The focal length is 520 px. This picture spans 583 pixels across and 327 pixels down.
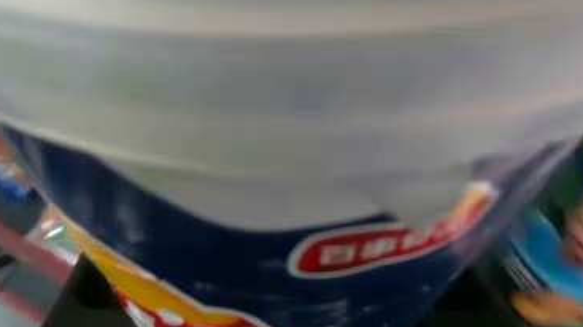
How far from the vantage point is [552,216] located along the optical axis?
24.6 centimetres

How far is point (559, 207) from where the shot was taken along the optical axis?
0.790ft

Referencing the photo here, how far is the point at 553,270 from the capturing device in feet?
0.82

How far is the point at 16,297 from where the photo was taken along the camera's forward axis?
1119mm

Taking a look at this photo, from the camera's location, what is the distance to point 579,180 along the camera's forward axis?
0.740 ft
